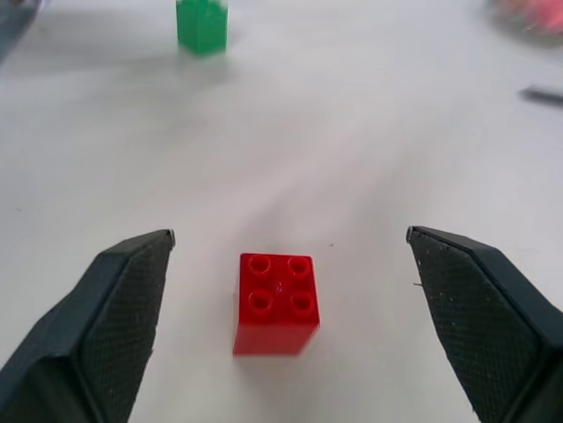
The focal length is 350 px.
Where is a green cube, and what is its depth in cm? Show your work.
Pixel: (200, 18)
Edges: (177, 27), (226, 27)
Apparent size = 226 - 177 = 49 px
True size ≈ 4.5 cm
Distance = focal length · true size / apparent size = 350 · 4.5 / 49 = 32.1 cm
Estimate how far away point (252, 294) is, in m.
0.136
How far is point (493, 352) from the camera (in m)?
0.066
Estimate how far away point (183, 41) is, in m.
0.330
